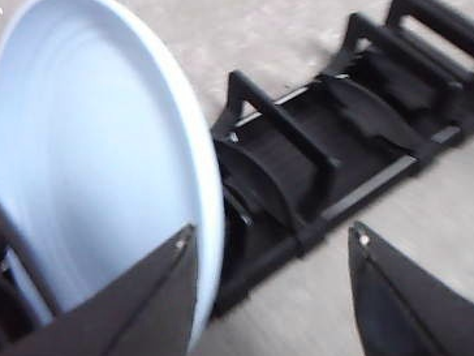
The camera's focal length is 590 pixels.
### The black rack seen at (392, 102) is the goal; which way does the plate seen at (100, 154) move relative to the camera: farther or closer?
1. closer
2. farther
2

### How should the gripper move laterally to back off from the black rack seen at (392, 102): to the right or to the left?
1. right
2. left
2

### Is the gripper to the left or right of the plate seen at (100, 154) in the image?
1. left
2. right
2

